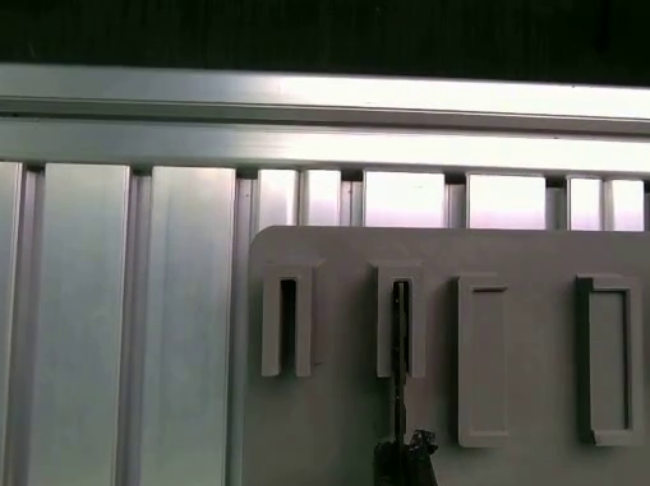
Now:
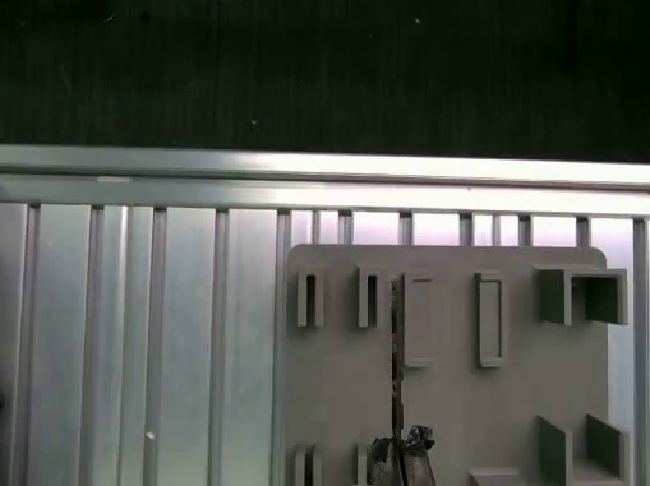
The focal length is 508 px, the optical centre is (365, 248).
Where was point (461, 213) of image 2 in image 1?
[548, 176]
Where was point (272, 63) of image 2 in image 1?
[267, 39]
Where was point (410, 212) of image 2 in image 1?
[463, 173]
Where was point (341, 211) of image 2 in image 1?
[345, 170]
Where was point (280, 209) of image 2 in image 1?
[240, 168]
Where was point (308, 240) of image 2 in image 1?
[288, 220]
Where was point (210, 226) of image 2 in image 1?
[119, 196]
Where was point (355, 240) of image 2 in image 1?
[369, 220]
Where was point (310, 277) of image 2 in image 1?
[288, 283]
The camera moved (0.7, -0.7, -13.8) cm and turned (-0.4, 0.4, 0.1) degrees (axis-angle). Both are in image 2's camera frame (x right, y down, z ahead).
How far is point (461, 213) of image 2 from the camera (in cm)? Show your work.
In image 1: (548, 176)
Lens distortion: small
With the camera's turn undone = (548, 176) rotated by (0.4, -0.4, -0.1) degrees = (544, 172)
Disparity in x = 544 - 461 = 83 px
Pixels from centre = 544 - 365 = 179 px
Depth = (focal length * move right - pixels from centre * move ahead) / disparity = (508 * 0.7 - 179 * (-13.8)) / 83 = (355.6 - (-2470.2)) / 83 = 2825.8 / 83 = 34.0 cm
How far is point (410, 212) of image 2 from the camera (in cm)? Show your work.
In image 1: (463, 173)
Lens distortion: small
With the camera's turn undone = (463, 173) rotated by (0.4, -0.4, -0.1) degrees = (459, 169)
Disparity in x = 459 - 410 = 49 px
Pixels from centre = 459 - 365 = 94 px
Depth = (focal length * move right - pixels from centre * move ahead) / disparity = (508 * 0.7 - 94 * (-13.8)) / 49 = (355.6 - (-1297.2)) / 49 = 1652.8 / 49 = 33.7 cm
